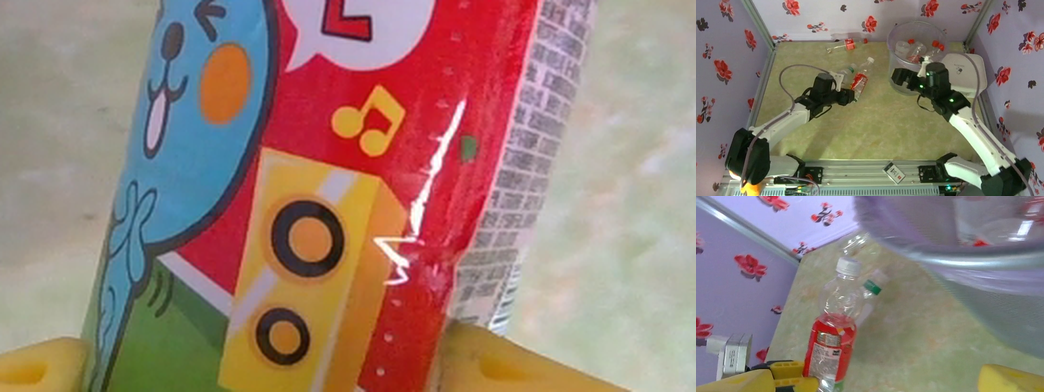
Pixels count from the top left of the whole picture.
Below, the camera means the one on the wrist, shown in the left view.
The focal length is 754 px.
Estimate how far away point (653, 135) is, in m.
0.324
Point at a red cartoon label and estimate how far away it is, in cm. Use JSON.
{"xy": [380, 77], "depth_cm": 7.4}
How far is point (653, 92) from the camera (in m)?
0.333
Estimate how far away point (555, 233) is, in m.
0.287
